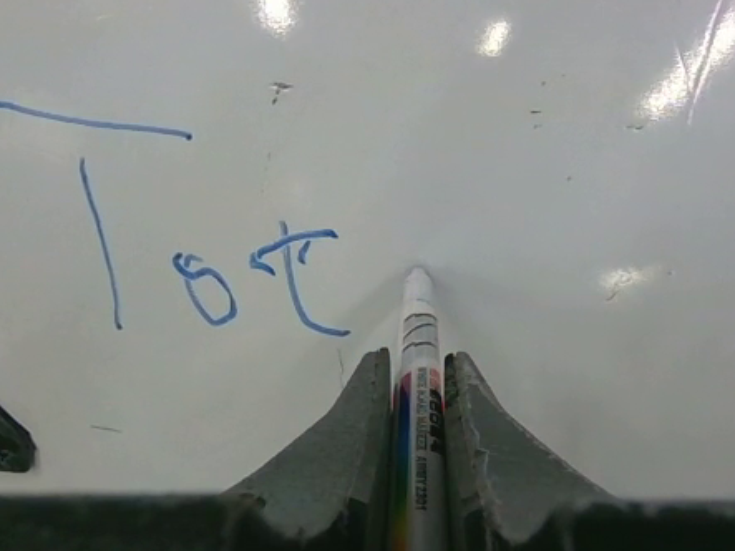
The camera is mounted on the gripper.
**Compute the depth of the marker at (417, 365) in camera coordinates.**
0.141 m

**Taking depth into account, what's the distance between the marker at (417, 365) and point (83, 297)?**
0.146 m

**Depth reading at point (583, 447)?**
0.219 m

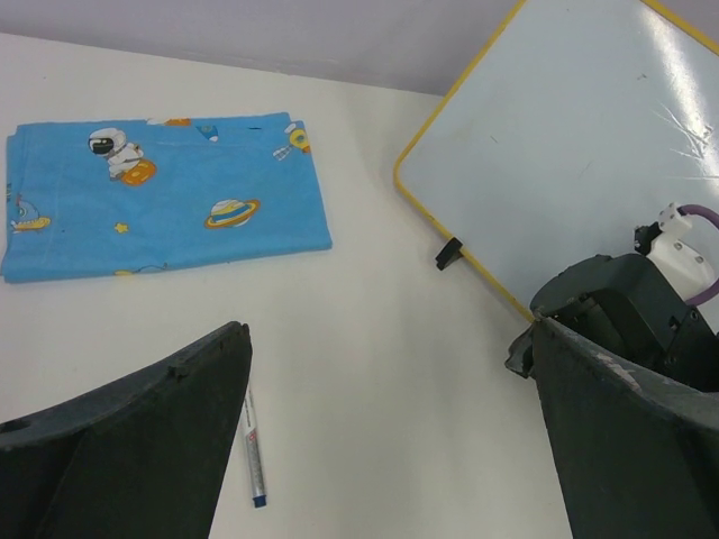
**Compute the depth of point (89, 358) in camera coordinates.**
0.409 m

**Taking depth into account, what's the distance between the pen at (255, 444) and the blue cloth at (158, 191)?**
0.261 m

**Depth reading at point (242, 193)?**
0.506 m

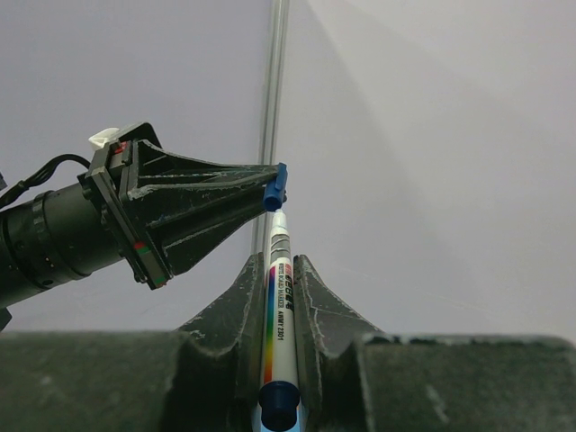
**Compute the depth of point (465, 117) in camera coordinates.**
0.684 m

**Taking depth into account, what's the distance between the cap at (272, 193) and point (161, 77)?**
0.591 m

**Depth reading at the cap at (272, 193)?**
0.218 m

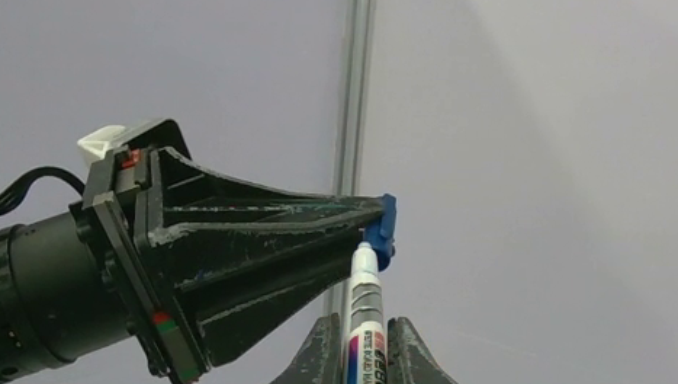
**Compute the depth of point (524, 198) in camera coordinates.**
0.786 m

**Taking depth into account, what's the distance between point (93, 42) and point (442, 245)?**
0.493 m

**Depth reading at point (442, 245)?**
0.866 m

